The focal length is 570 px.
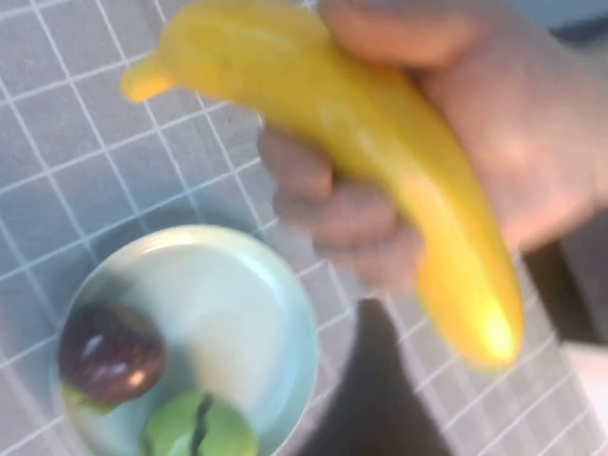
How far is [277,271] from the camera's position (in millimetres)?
447

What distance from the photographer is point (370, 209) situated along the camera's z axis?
0.150 metres

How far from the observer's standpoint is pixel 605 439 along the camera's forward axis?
2.113 feet

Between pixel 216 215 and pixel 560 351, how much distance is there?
0.420 m

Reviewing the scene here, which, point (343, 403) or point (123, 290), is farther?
point (123, 290)

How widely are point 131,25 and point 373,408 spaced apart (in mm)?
400

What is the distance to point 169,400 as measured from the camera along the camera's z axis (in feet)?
1.301

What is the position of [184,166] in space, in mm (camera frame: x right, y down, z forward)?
(-82, -50, 421)

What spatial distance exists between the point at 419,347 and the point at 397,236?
0.399 m

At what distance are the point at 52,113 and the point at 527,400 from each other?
51.5 cm

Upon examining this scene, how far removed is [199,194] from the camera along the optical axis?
1.391 feet

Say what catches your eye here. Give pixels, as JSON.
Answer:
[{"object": "banana", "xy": [361, 124]}]

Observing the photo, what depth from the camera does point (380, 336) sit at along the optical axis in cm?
9.7

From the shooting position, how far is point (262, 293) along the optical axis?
0.445m

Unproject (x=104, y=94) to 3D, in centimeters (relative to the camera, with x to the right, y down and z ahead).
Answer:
(-13.2, -9.7, 39.8)

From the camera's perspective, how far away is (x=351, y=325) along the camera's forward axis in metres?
0.487
